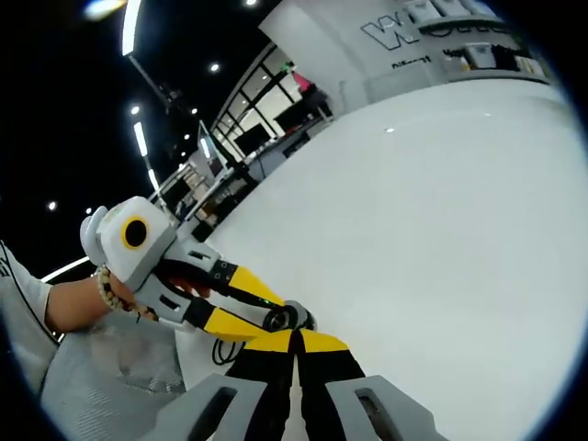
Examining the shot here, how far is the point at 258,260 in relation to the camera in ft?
0.89

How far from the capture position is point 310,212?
28.6cm

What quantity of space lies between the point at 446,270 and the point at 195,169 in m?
5.12

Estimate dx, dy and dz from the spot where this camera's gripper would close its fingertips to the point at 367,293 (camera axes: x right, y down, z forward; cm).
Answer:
(4.9, -1.7, 0.7)

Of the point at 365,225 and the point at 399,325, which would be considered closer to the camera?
the point at 399,325

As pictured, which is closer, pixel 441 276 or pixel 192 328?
pixel 441 276

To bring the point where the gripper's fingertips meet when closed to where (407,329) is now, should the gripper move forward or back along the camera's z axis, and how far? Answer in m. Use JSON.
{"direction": "back", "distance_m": 0.032}

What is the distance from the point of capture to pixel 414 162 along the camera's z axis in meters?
0.22

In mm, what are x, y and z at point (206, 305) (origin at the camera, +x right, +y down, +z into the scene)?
(-68, 54, 127)

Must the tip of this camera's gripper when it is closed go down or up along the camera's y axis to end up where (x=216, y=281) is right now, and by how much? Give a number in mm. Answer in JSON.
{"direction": "up", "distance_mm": 22}

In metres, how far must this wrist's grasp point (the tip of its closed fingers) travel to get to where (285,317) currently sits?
0.01

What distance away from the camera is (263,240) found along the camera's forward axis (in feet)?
1.03

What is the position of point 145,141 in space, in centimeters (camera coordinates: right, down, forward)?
(-270.5, -163.6, 240.0)

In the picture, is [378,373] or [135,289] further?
[135,289]

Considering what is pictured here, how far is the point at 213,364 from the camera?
0.527ft

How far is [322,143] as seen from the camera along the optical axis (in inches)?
24.79

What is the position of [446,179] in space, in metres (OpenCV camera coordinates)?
(0.161, -0.058, 0.157)

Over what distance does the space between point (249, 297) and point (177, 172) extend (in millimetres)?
5213

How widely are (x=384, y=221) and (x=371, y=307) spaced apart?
90 mm

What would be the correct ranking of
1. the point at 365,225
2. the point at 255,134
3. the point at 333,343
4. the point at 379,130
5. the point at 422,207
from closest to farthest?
1. the point at 333,343
2. the point at 422,207
3. the point at 365,225
4. the point at 379,130
5. the point at 255,134

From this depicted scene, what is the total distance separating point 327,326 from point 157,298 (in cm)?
13.8

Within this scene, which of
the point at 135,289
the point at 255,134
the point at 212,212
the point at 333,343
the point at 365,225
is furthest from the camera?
the point at 212,212

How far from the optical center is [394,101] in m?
0.61

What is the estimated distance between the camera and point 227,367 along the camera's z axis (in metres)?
0.15

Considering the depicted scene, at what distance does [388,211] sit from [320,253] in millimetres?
84

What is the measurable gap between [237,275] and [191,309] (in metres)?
0.05

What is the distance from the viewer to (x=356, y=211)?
0.22 meters
